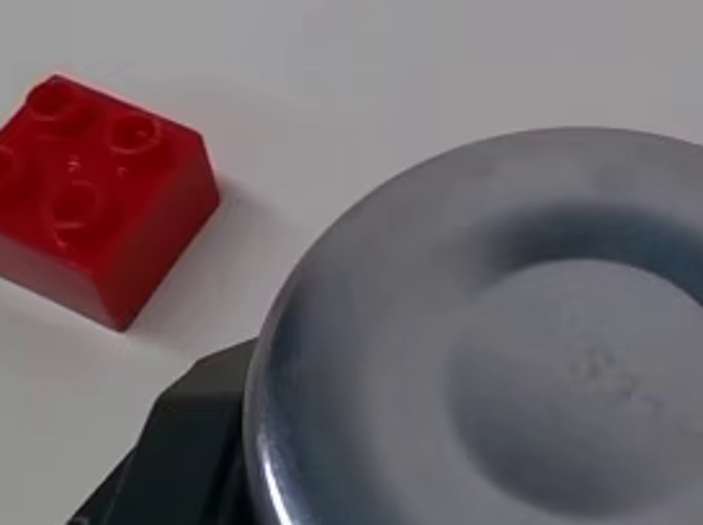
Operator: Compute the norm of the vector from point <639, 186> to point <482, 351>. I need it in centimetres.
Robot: Roughly 1.8 cm.
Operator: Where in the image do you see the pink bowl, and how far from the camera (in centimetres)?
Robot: I don't see the pink bowl anywhere in the frame.
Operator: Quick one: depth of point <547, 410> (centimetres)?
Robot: Roughly 6.4 cm.
